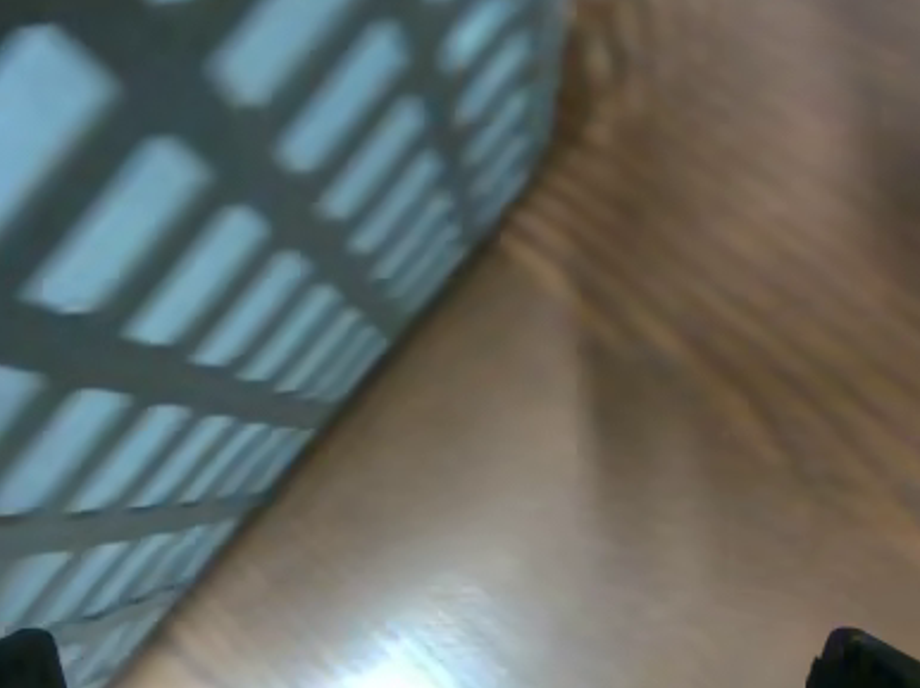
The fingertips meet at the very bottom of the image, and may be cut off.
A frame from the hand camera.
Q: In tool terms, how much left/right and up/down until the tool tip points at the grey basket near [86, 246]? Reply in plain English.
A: To point right at the grey basket, I need to shift 1.6 inches to the left and 1.9 inches up.
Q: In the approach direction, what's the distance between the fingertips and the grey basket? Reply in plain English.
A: In the pointing direction, the distance still to close between the jaws and the grey basket is 0.9 inches.
